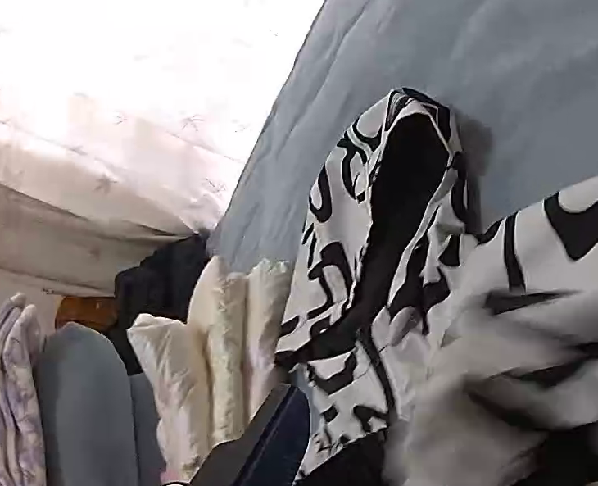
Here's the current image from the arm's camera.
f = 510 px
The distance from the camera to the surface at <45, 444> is one hundred four centimetres.
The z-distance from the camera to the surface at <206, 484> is eight centimetres.
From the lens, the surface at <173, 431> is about sixty-four centimetres away.
